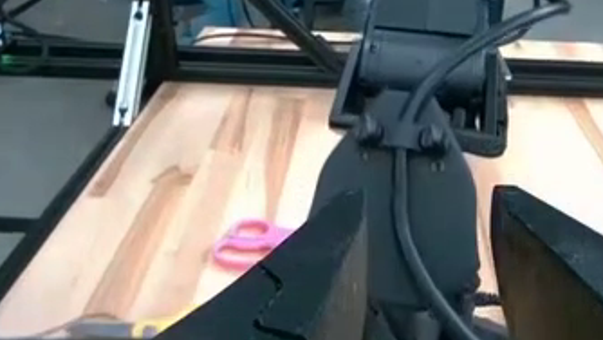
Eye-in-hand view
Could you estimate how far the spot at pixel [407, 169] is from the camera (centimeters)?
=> approx. 20.7 cm
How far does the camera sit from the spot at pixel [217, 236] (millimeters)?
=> approx. 528 mm
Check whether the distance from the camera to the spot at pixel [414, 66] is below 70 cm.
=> yes
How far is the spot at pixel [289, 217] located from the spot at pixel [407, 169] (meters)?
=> approx. 0.343 m
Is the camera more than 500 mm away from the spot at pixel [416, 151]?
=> no
